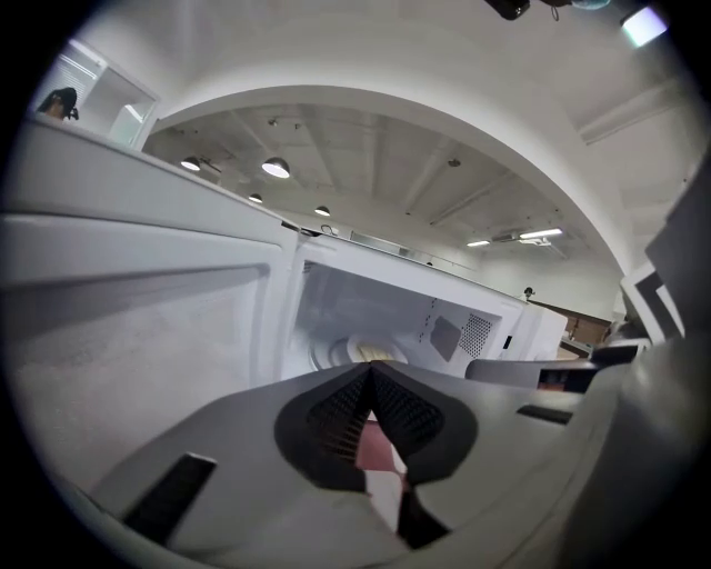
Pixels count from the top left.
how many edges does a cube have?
twelve edges
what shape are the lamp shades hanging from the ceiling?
they're rounded like domes.
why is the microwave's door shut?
it isn't, the door is open
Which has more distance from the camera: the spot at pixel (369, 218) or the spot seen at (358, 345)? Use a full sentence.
Ranking the spot seen at (358, 345) and the spot at pixel (369, 218) by depth, the farther comes out as the spot at pixel (369, 218).
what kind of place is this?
a bright indoor room with white walls
